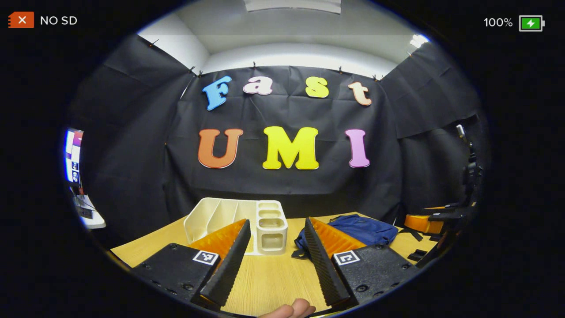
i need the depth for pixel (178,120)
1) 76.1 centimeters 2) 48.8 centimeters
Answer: 1)
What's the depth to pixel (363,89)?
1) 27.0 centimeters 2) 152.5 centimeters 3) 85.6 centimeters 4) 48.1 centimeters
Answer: 3)
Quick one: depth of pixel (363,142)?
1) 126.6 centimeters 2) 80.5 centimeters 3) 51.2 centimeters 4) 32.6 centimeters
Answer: 2)
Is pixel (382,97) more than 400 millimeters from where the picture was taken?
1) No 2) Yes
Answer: 2)
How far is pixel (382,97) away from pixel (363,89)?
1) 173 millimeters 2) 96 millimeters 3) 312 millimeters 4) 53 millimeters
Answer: 1)
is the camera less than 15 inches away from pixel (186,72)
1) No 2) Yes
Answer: 1)
